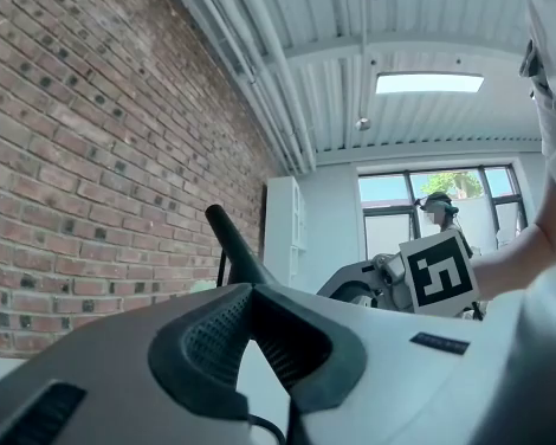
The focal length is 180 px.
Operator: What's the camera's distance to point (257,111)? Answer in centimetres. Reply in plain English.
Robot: Seen from the camera, point (257,111) lies at a depth of 159 cm.
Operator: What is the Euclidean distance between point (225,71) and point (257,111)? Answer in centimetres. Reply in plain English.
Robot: The 3D distance between point (225,71) and point (257,111) comes to 58 cm.
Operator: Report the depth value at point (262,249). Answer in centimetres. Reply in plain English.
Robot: The estimated depth of point (262,249) from the camera is 175 cm.
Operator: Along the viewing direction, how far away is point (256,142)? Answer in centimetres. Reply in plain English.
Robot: Point (256,142) appears at a camera distance of 164 cm.
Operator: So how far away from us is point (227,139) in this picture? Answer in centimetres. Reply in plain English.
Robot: Relative to the camera, point (227,139) sits at a depth of 112 cm.
